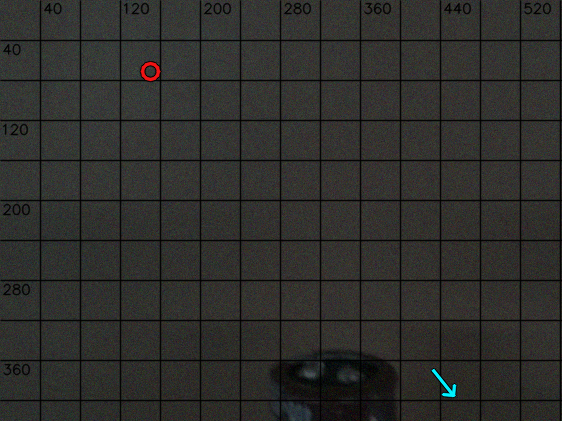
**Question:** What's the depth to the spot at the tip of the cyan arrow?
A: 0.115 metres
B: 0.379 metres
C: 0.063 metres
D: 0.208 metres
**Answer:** D

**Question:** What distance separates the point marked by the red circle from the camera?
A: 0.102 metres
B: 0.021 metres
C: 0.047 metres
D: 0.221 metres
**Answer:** D

